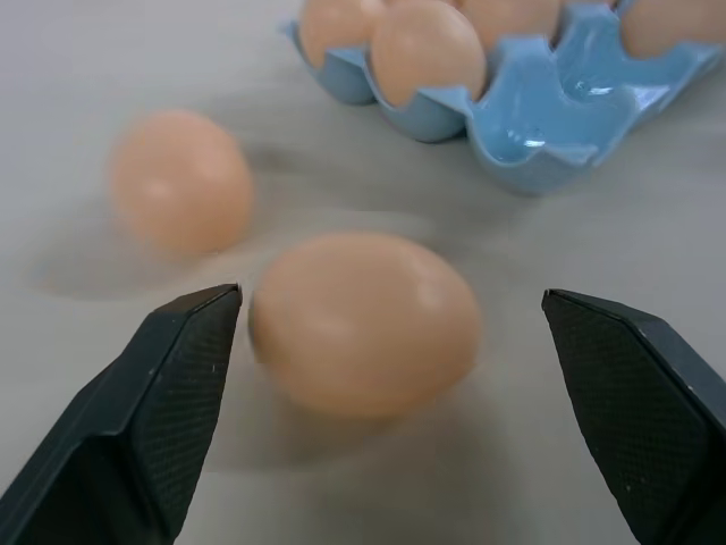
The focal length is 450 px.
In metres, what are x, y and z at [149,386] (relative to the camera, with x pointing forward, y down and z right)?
(0.061, 0.015, -0.029)

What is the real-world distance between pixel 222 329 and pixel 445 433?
0.050m

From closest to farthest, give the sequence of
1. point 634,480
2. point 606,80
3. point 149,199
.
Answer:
point 634,480
point 149,199
point 606,80

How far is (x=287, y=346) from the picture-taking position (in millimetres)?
87

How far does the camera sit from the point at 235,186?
5.17 inches

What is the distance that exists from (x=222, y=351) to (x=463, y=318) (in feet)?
0.159

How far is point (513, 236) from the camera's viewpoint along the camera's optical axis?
145 millimetres

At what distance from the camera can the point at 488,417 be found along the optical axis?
0.094 meters

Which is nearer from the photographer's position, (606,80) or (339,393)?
(339,393)

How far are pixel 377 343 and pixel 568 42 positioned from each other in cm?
15.8

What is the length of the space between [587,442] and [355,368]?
0.145 feet

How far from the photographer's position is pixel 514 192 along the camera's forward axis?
0.523 ft

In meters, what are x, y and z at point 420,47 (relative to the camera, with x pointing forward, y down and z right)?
(0.152, -0.078, 0.020)

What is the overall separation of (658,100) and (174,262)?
0.569 feet

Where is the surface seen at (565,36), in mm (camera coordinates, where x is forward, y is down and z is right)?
(175, -94, 80)

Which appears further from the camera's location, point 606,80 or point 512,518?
point 606,80

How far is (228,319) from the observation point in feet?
0.301

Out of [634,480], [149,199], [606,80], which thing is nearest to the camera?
[634,480]

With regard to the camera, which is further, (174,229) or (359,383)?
(174,229)

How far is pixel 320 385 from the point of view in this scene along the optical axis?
85mm

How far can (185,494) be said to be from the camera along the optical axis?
0.070 metres

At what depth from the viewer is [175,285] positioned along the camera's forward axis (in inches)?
5.33
